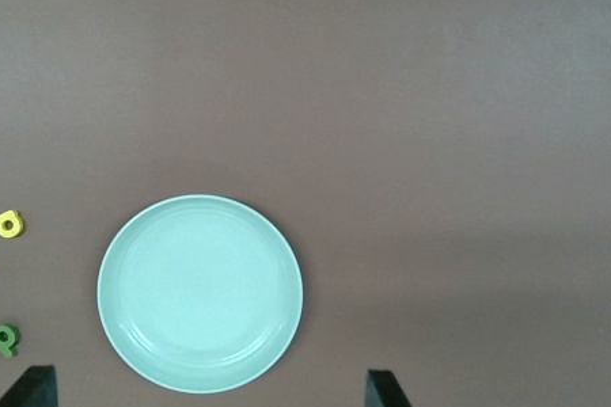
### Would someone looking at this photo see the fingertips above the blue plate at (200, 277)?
no

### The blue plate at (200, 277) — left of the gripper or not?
yes

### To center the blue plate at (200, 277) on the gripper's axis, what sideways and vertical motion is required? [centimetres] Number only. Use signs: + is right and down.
(-4, 7)

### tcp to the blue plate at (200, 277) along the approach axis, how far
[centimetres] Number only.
36

